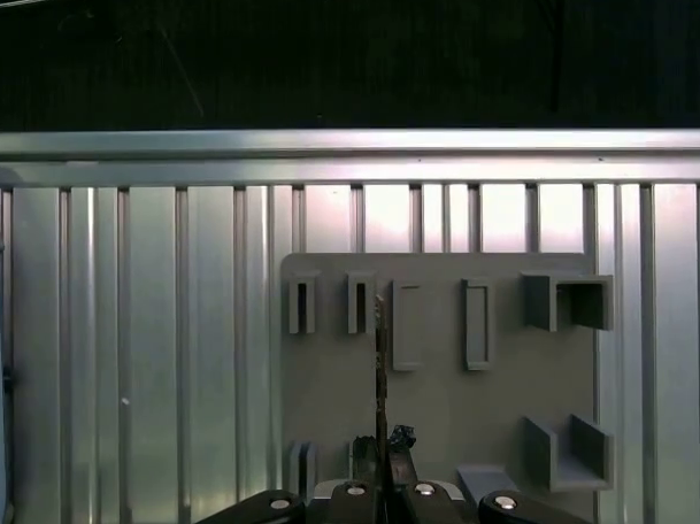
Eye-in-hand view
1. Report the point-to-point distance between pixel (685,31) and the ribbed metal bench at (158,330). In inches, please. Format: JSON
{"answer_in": 56.9}
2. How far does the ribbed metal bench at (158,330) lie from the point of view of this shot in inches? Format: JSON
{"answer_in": 12.0}
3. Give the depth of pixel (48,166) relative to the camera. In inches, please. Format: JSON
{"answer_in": 12.0}
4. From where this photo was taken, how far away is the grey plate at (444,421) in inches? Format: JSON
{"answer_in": 11.8}
